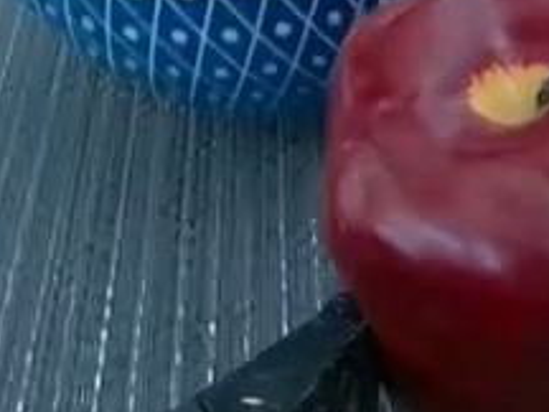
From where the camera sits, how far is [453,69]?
0.10 metres

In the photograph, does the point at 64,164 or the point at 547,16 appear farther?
the point at 64,164

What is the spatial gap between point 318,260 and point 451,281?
93mm

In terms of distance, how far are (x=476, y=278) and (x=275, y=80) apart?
0.09m

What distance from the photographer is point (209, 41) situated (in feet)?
0.52

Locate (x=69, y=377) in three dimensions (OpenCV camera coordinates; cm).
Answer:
(-3.7, 3.3, 17.2)

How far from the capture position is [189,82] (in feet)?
0.56

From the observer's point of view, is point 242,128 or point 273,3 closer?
point 273,3

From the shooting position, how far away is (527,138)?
0.09 metres

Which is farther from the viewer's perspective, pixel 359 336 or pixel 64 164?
pixel 64 164

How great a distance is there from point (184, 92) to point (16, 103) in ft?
0.23

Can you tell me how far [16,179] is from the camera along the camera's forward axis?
0.694 feet

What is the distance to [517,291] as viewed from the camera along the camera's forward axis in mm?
80

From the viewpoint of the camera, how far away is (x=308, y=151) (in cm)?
19.7

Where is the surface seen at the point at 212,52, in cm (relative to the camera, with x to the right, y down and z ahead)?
(-1.1, -2.9, 16.2)

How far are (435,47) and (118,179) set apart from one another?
118mm

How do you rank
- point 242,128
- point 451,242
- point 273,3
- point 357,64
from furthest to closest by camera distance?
1. point 242,128
2. point 273,3
3. point 357,64
4. point 451,242

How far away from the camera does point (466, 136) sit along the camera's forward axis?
0.09m

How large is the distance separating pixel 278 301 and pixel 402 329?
0.267ft

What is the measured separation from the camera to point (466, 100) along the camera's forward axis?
95 millimetres

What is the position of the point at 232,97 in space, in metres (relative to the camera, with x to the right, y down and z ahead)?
(-0.007, -0.022, 0.174)

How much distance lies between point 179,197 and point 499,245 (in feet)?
0.41

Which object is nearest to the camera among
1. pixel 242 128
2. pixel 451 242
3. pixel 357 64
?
pixel 451 242
